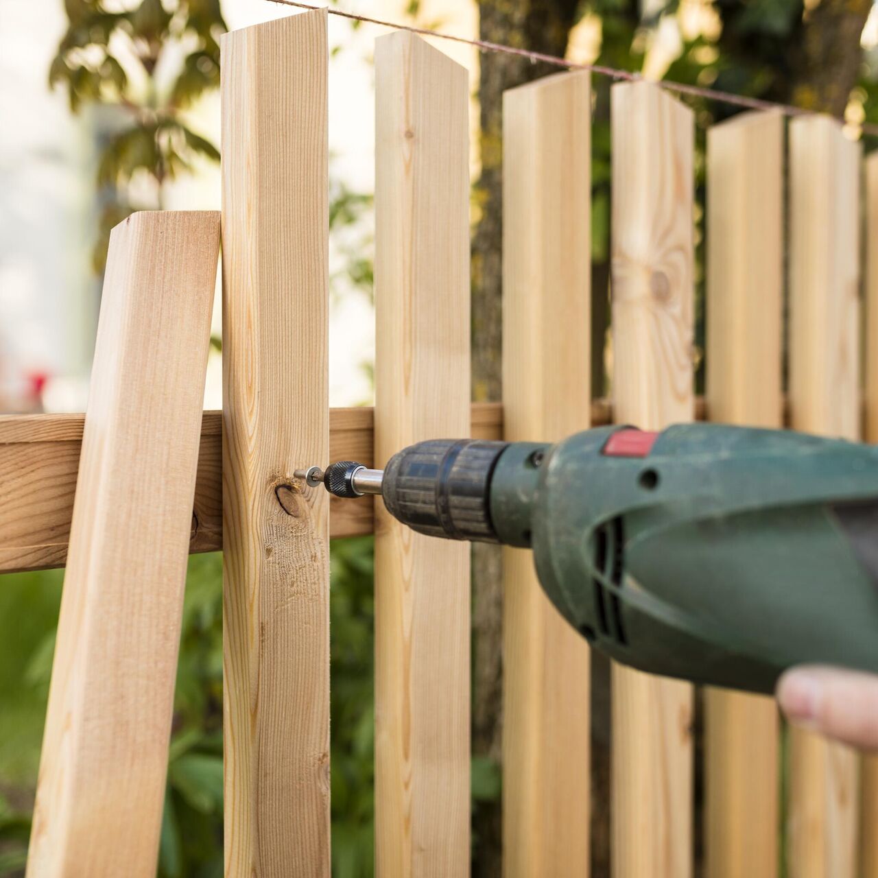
### how long is the drill ventilation slot at column 612, row 573
4.5 centimetres.

### What depth would a depth sensor at the camera report for the drill ventilation slot at column 612, row 573?
50.5 centimetres.

